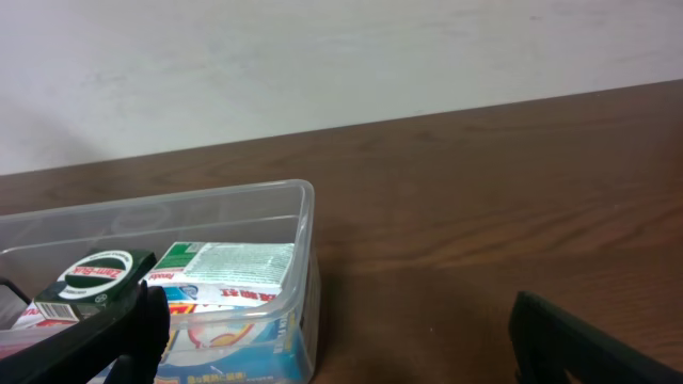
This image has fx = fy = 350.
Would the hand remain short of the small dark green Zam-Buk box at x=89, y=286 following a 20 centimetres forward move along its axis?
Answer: No
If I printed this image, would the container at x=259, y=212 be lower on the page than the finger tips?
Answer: No
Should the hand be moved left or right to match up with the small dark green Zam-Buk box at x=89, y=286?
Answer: Left
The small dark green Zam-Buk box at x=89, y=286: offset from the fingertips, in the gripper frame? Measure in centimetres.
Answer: Left by 20.0 centimetres, then down by 11.2 centimetres, then forward by 14.4 centimetres
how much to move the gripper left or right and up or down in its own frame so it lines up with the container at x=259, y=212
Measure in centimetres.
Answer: Left by 6.9 centimetres, then down by 7.1 centimetres
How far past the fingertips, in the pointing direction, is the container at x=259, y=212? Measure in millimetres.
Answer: Approximately 192 millimetres
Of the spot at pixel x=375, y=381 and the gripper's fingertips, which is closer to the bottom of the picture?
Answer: The spot at pixel x=375, y=381
